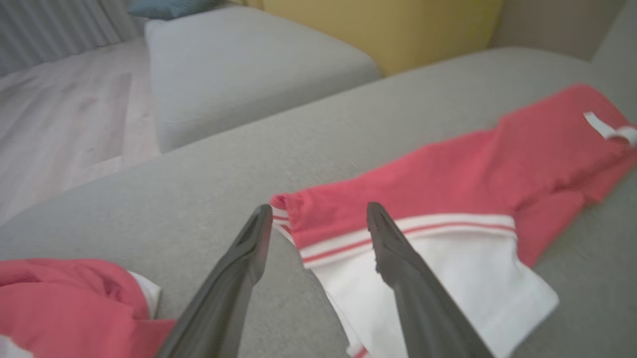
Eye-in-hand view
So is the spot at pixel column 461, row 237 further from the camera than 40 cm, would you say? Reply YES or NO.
NO

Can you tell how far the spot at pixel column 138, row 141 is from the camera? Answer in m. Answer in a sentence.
The camera sees the spot at pixel column 138, row 141 at a depth of 1.064 m.

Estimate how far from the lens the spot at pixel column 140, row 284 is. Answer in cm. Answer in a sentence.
Looking through the camera, the spot at pixel column 140, row 284 is about 18.1 cm away.

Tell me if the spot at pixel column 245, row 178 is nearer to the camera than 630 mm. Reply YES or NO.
YES

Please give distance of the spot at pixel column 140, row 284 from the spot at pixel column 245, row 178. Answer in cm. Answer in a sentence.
A straight line from the spot at pixel column 140, row 284 to the spot at pixel column 245, row 178 would be 13.4 cm long.

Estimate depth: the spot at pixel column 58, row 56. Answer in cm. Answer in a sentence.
Relative to the camera, the spot at pixel column 58, row 56 sits at a depth of 240.8 cm.

